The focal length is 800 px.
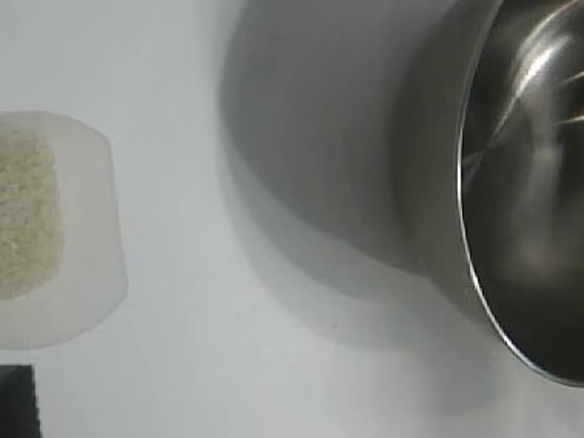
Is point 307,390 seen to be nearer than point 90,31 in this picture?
No

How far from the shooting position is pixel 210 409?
14.86 inches

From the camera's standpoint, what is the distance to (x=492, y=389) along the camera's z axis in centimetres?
48.2

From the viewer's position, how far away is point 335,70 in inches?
15.64

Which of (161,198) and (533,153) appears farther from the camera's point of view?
(533,153)

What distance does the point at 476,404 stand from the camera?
475mm

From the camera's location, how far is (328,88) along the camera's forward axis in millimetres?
396

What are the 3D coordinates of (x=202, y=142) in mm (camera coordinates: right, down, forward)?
(-40, -34, 363)

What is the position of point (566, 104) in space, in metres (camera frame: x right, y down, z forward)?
(0.148, -0.062, 0.426)

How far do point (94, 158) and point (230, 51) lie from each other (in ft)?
0.361

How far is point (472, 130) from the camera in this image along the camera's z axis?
413 mm

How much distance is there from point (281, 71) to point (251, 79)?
1.6 cm

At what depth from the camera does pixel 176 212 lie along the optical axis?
359mm

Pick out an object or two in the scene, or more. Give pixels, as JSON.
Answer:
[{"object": "scoop", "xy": [17, 230]}]

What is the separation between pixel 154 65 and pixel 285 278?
11.9 cm

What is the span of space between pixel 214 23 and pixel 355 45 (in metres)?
0.078

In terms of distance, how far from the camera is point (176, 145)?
1.168ft
